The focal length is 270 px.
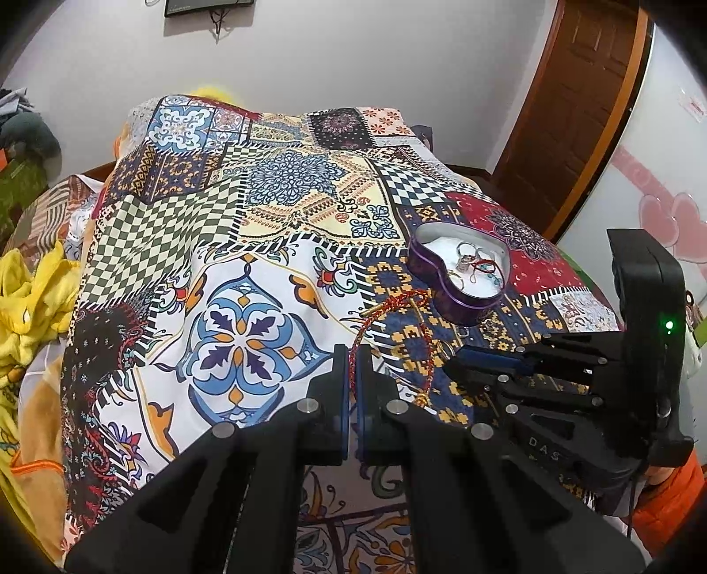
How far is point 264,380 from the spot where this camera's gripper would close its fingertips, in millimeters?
50

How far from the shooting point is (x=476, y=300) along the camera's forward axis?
191mm

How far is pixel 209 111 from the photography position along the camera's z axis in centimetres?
41.2

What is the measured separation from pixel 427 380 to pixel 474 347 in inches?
1.66

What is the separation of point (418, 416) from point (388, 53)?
158.7 centimetres

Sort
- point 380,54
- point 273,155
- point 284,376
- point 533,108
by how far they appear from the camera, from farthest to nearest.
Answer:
point 533,108 > point 380,54 > point 273,155 > point 284,376

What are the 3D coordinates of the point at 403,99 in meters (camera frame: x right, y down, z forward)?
(0.285, -1.075, 1.294)

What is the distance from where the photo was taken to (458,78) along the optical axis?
1247 millimetres

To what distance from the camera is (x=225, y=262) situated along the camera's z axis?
19.1 centimetres

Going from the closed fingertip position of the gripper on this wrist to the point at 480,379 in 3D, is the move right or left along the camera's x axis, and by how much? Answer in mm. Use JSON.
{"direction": "right", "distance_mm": 80}

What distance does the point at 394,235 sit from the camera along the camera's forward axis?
27.9 centimetres

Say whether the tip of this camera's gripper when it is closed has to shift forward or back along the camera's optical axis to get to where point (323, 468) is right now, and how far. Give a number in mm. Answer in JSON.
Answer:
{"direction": "back", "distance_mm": 27}

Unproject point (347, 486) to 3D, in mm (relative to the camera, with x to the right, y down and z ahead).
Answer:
(-3, 93, 100)

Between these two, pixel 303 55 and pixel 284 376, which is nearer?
pixel 284 376

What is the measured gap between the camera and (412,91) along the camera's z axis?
1262 millimetres

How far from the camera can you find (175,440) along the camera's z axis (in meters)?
0.088

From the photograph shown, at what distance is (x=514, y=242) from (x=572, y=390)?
0.642 feet

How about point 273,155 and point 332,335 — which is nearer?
point 332,335

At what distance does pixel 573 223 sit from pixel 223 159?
4.355 ft

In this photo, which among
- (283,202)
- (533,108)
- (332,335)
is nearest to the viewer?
(332,335)

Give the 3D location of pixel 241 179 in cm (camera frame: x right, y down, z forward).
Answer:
(-14.1, -13.1, 29.8)

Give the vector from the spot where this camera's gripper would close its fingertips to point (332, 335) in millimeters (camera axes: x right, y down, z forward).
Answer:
(-15, 0, 55)

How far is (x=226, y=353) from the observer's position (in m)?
0.126

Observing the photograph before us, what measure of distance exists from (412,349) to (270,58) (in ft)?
4.477

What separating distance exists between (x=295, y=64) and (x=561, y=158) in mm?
1708

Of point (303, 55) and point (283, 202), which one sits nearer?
point (283, 202)

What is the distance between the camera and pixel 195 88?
2.773ft
